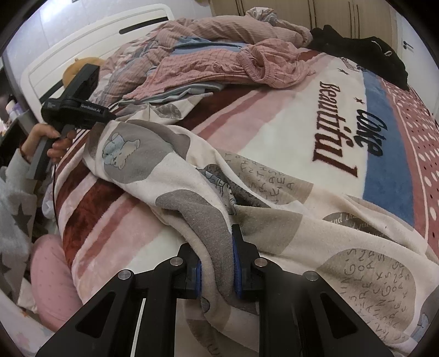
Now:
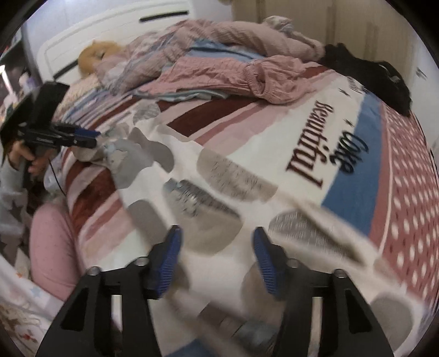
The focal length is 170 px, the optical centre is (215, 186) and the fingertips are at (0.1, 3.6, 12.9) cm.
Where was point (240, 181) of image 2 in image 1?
[264, 181]
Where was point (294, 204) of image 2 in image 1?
[337, 204]
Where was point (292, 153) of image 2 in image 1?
[314, 139]
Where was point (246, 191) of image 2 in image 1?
[277, 192]
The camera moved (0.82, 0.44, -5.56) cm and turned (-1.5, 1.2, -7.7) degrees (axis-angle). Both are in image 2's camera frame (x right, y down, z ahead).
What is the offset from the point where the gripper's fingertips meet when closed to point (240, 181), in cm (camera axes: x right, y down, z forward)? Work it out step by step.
Same point in image 1: (264, 181)
Lens distortion: small
Corrected for the turn = (264, 181) rotated by (1.5, -1.2, 7.7) degrees = (261, 183)
Disparity in x = 261 - 240 = 21 px
Pixels from centre = 261 - 215 = 46 px
Depth = (focal length · move right - pixels from centre · move ahead) / disparity = (170 · 0.82 - 46 · (-5.56)) / 21 = (139.4 - (-255.76)) / 21 = 395.16 / 21 = 18.8 cm
Right of the camera = (x - centre x) · depth / focal length = (240 - 215) · 18.8 / 170 = 2.8 cm
Down from the camera = (y - centre y) · depth / focal length = (181 - 186) · 18.8 / 170 = -0.6 cm
Offset = (right, down, depth) - fingertips = (2.8, -0.6, 18.8) - (0.1, 3.6, 12.9) = (2.7, -4.2, 5.9) cm
Between the fingers? no
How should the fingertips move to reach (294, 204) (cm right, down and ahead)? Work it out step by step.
Same point in image 1: (337, 204)
Lens distortion: too large to triangulate
Depth ≈ 17.2 cm
Right of the camera ≈ 8.8 cm
Down from the camera ≈ 2.0 cm
Offset = (right, down, depth) - fingertips = (8.8, 2.0, 17.2) - (0.1, 3.6, 12.9) = (8.7, -1.6, 4.3) cm
Between the fingers? no
